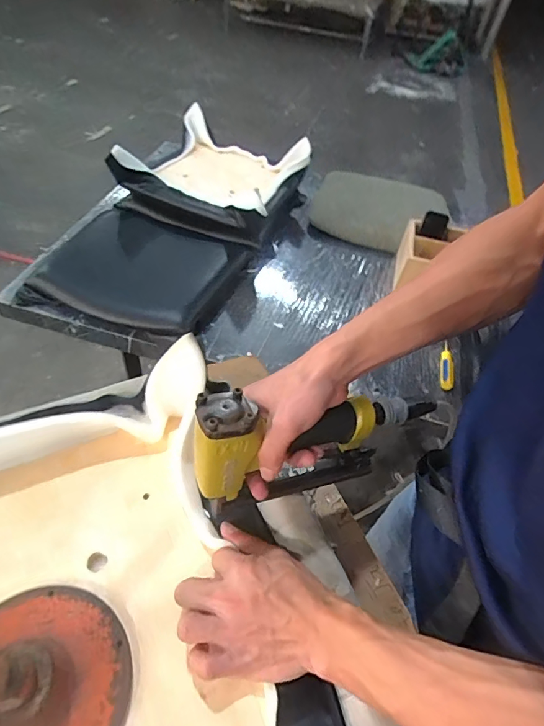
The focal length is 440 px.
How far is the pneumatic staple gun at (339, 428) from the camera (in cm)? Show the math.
Edge pixels: (199, 392), (431, 413)
Real size ~ 22.3 cm
Size in the image = sqrt((431 - 199)**2 + (413 - 392)**2) = 233 px
Distance = focal length * real size / size in the image = 440 * 22.3 / 233 = 42.1 cm
